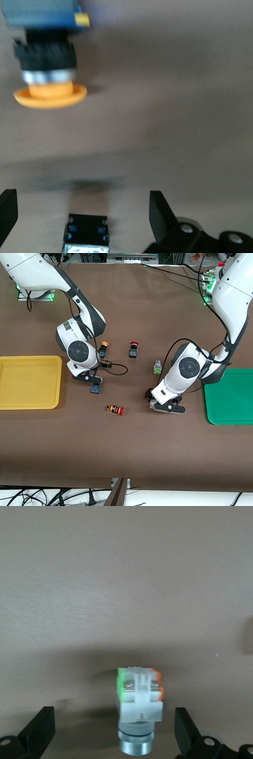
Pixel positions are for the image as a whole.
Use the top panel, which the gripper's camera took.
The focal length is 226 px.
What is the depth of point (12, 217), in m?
0.141
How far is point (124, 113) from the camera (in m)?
0.151
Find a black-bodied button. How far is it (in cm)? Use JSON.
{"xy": [86, 236], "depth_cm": 16.5}
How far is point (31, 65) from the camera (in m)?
0.108
